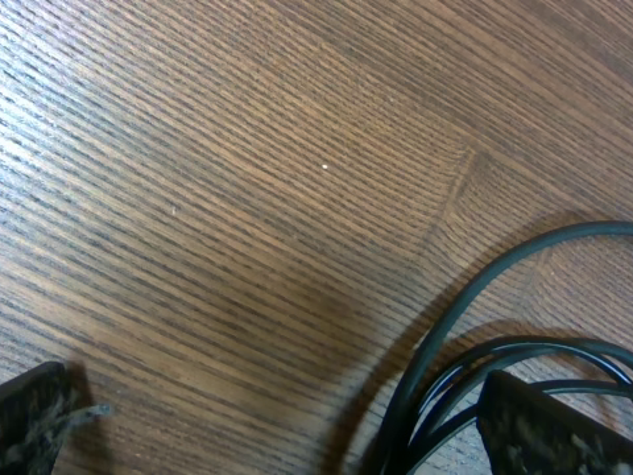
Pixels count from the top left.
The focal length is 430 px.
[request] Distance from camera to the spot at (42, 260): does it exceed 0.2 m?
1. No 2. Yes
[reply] 1. No
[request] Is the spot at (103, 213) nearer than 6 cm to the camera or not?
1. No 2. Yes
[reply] 1. No
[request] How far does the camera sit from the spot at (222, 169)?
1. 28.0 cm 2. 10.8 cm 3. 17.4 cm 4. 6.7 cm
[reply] 2. 10.8 cm
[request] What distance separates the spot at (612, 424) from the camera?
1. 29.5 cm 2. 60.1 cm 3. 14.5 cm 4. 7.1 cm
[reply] 3. 14.5 cm
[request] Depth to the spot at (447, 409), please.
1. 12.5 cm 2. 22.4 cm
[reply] 1. 12.5 cm
